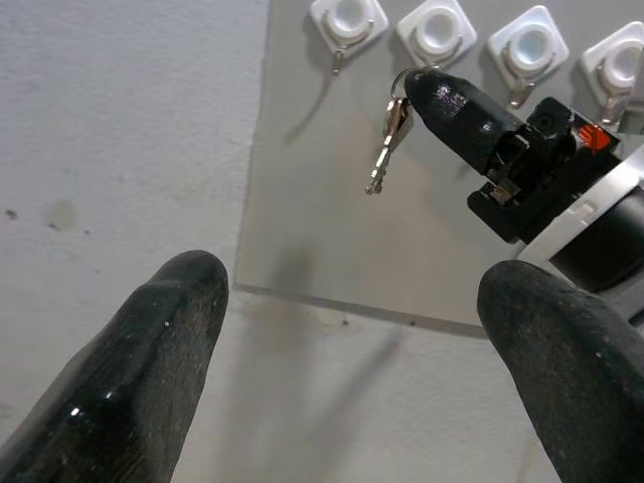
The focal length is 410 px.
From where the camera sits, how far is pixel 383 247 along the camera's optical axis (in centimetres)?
30.4

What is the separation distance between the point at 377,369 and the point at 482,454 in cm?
12.1

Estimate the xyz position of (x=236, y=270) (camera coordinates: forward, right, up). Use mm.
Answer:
(315, -70, -23)

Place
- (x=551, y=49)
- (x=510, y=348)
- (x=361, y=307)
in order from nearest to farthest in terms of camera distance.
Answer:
(x=510, y=348)
(x=551, y=49)
(x=361, y=307)

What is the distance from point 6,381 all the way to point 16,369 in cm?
1.6

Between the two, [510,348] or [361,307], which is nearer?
[510,348]

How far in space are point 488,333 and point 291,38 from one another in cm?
24.3

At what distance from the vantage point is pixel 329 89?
27.8cm

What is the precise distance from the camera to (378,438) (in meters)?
0.348

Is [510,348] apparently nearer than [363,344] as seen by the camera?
Yes

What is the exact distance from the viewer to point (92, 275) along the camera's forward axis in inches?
12.76

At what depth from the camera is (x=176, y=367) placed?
0.068 meters

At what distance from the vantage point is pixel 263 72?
0.279 metres

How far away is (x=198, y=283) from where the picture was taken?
0.268ft

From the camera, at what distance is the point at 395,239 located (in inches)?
11.89

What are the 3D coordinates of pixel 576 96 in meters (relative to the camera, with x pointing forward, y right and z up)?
(0.269, 0.164, 0.096)

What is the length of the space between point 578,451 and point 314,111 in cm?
25.4

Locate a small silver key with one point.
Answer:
(386, 142)
